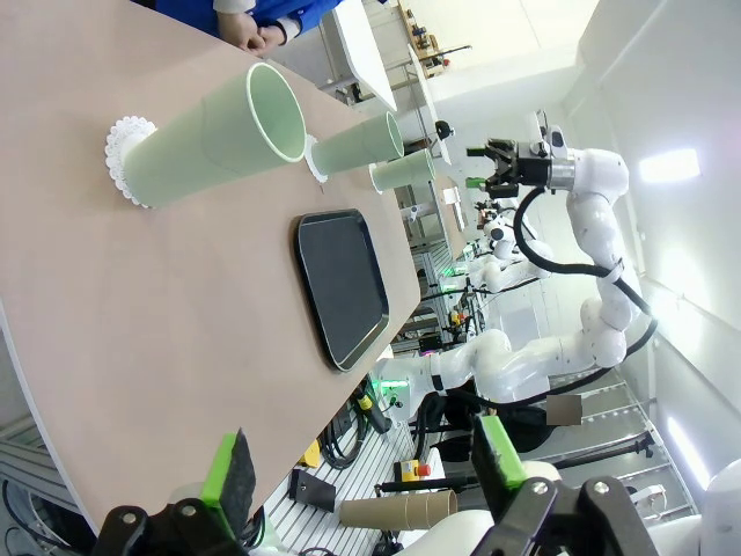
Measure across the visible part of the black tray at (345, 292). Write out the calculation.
True size: about 26.1 cm
Opposite edges: (323, 213), (363, 352)
Size in the image = sqrt((363 - 323)^2 + (352 - 213)^2) = 145 px
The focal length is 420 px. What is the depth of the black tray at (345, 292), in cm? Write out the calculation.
Depth = focal length * true size / size in the image = 420 * 26.1 / 145 = 75.6 cm
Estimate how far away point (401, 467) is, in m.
1.20
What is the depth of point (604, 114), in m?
3.69
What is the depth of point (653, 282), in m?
3.39
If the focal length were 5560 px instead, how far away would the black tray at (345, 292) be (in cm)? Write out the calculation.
Depth = focal length * true size / size in the image = 5560 * 26.1 / 145 = 1000.8 cm
